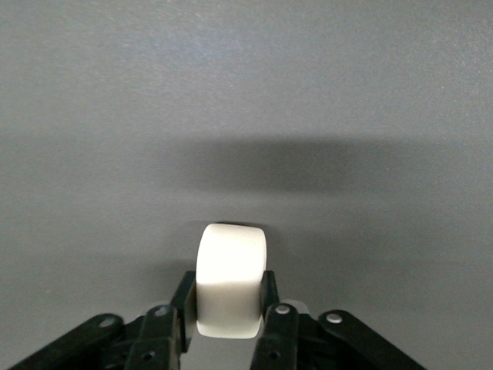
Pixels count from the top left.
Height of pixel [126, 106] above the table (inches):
0.0
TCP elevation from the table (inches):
0.7
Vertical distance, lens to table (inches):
6.3
